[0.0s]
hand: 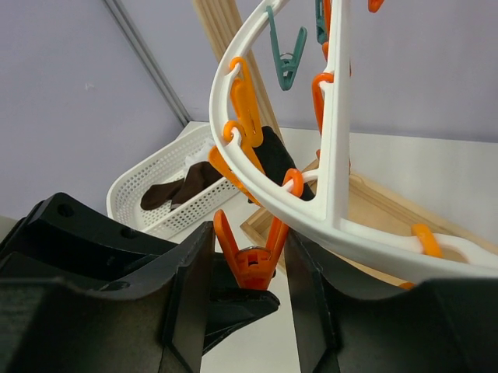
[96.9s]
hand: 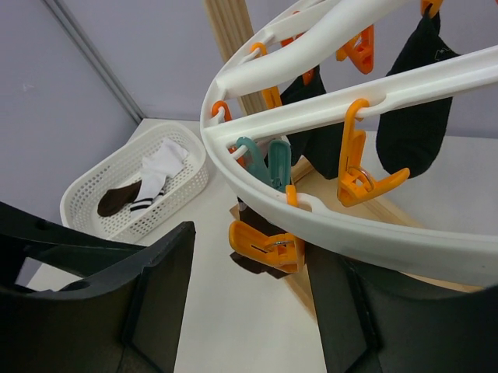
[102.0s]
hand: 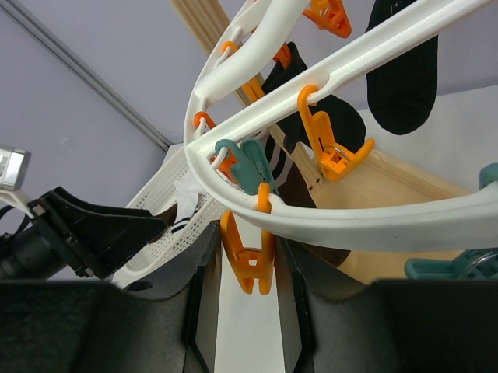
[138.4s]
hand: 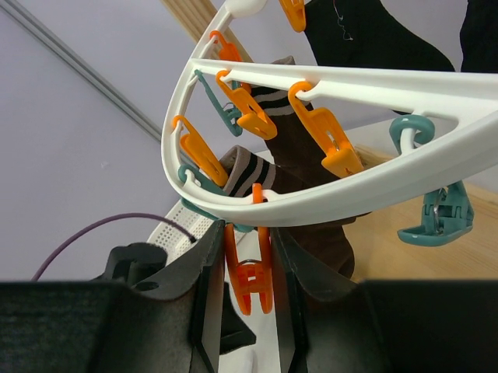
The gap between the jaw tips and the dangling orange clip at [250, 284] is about 1.0 in.
